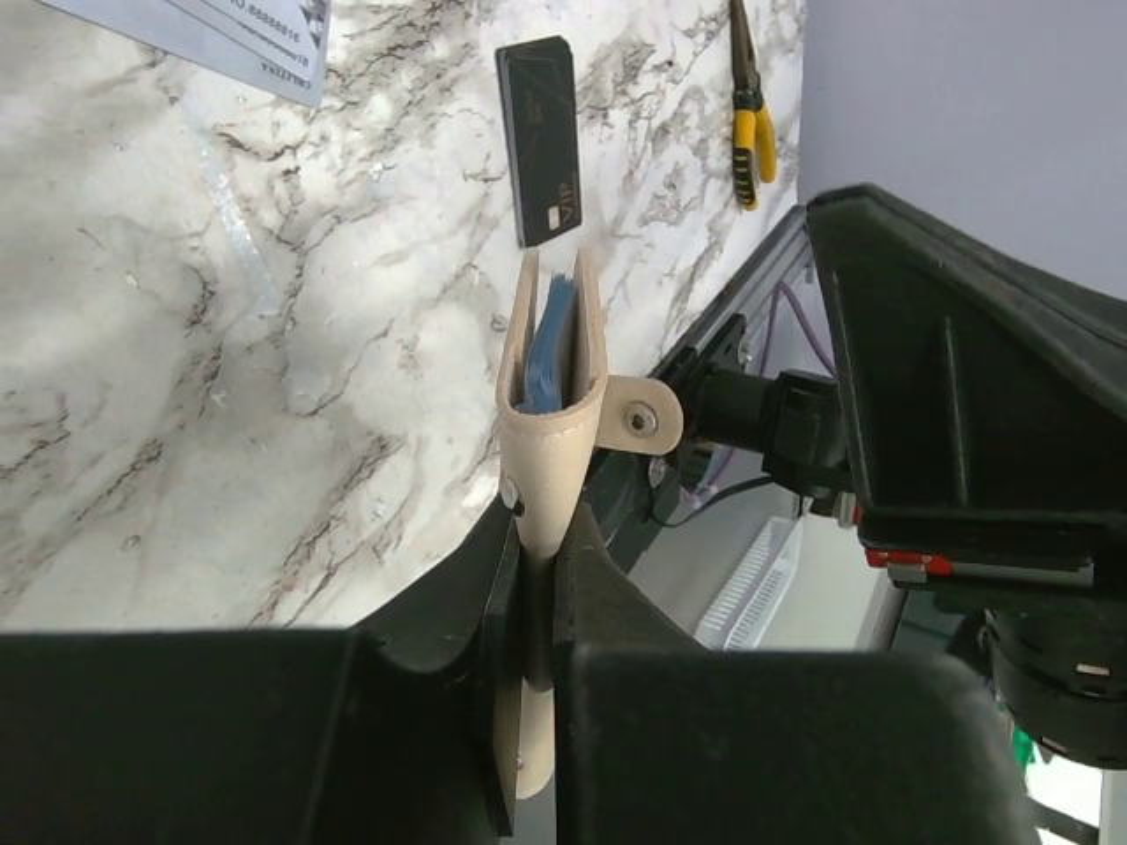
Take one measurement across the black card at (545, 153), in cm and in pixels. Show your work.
Physical span ≈ 8.9 cm
Opposite edges: (532, 43), (555, 235)
Span in pixels = √((555 − 532)² + (235 − 43)²) = 193 px
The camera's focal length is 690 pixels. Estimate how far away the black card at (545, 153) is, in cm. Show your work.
Distance from the camera = focal length × physical span ÷ span in pixels = 690 × 8.9 ÷ 193 = 31.8 cm
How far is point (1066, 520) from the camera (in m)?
0.16
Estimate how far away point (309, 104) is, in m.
0.23
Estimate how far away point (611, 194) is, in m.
0.41
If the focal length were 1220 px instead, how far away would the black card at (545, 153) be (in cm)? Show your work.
Distance from the camera = focal length × physical span ÷ span in pixels = 1220 × 8.9 ÷ 193 = 56.3 cm
